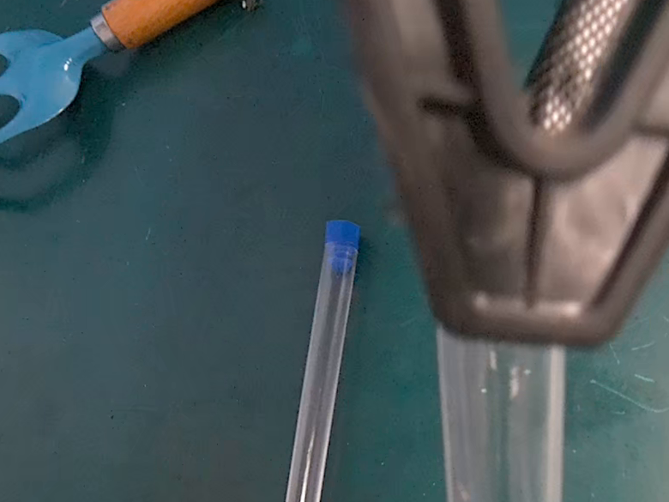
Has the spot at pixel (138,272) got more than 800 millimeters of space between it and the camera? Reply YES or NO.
NO.
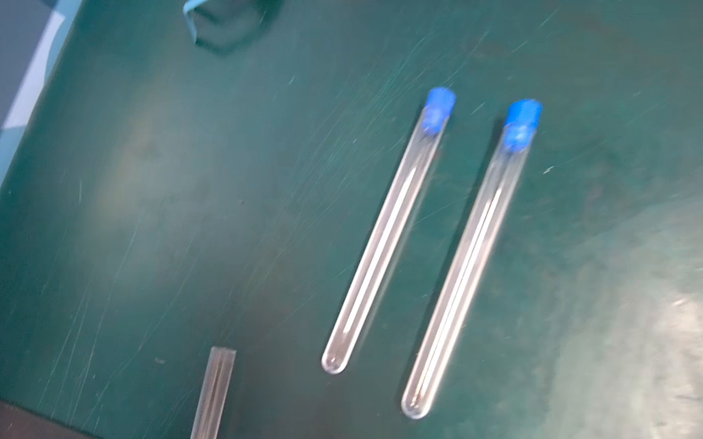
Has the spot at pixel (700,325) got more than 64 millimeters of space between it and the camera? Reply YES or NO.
YES.
